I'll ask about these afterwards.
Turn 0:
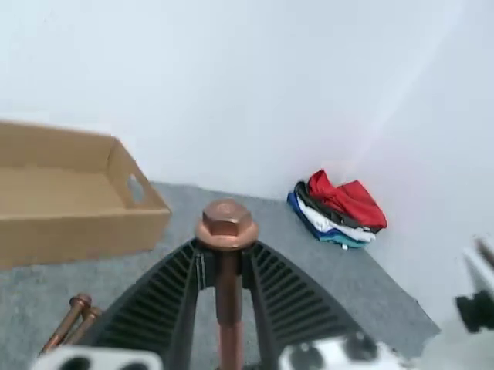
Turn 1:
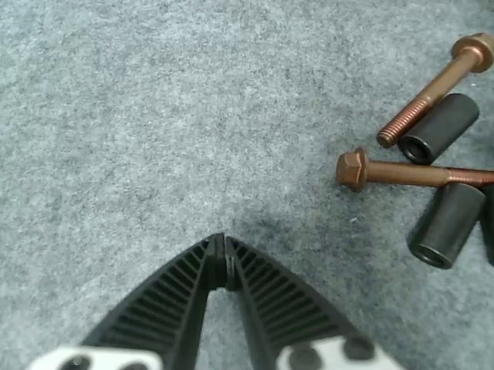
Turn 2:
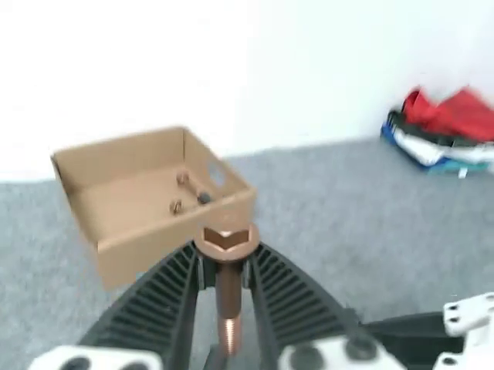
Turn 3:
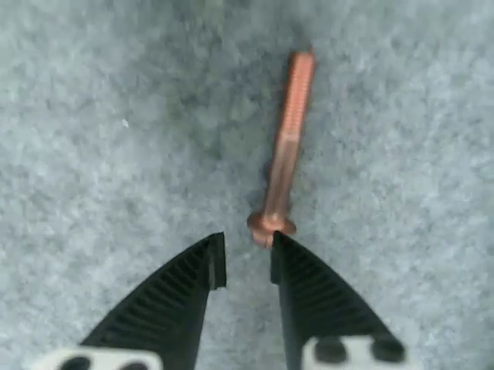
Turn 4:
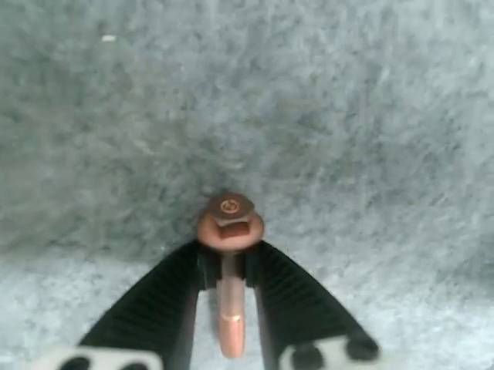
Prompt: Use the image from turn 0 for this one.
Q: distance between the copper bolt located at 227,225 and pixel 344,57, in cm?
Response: approximately 61.8 centimetres

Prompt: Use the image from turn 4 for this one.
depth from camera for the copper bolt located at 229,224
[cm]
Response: approximately 10.9 centimetres

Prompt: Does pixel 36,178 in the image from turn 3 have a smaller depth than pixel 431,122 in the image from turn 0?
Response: yes

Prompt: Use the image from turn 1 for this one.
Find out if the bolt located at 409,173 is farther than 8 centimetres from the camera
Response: yes

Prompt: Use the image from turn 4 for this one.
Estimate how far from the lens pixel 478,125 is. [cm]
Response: approximately 12.7 centimetres

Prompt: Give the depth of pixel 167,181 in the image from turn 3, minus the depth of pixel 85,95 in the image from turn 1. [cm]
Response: -3.9 centimetres

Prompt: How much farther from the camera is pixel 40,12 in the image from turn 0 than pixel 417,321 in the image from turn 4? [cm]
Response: 22.7 centimetres

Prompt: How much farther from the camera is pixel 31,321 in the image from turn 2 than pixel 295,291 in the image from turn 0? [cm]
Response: 23.3 centimetres

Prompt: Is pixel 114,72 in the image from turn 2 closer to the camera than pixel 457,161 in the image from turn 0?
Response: yes

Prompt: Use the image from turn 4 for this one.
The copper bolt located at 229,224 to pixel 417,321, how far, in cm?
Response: approximately 12.8 centimetres

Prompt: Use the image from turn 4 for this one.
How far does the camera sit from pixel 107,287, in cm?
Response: approximately 11.7 centimetres

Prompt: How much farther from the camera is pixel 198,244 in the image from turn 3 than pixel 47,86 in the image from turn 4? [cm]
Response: 3.8 centimetres

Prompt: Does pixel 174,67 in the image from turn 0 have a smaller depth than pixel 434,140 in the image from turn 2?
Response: yes

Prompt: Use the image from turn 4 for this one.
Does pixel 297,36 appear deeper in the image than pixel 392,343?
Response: no

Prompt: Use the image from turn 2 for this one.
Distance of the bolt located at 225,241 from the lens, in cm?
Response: approximately 11.5 centimetres

